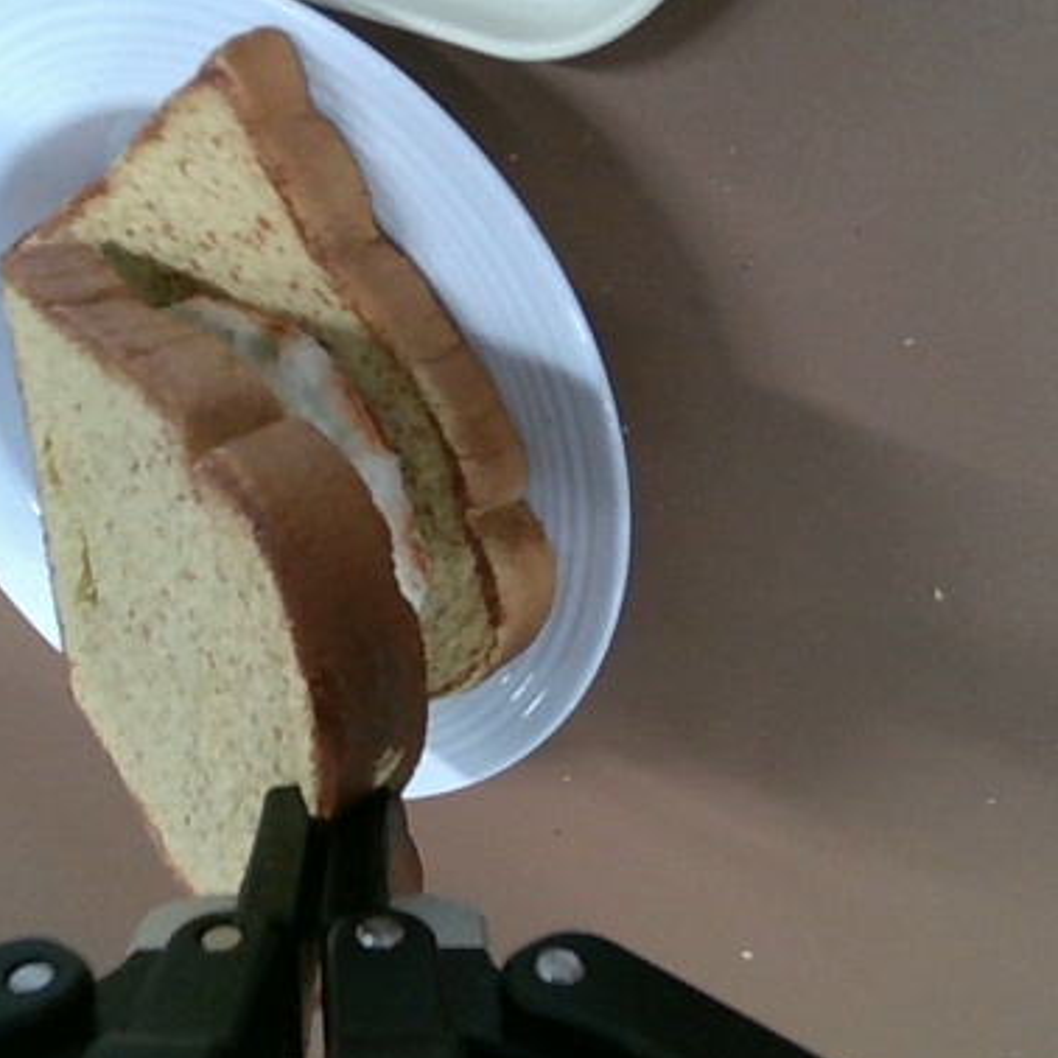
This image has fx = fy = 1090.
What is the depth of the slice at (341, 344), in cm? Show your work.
Real span ≈ 12.4 cm
Edges: (146, 125), (553, 583)
Span in the image = sqrt((553 - 146)^2 + (583 - 125)^2) = 613 px
Distance = focal length * real span / span in the image = 1090 * 12.4 / 613 = 22.0 cm
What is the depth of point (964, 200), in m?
0.19
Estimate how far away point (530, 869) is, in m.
0.33
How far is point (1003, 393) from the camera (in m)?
0.20
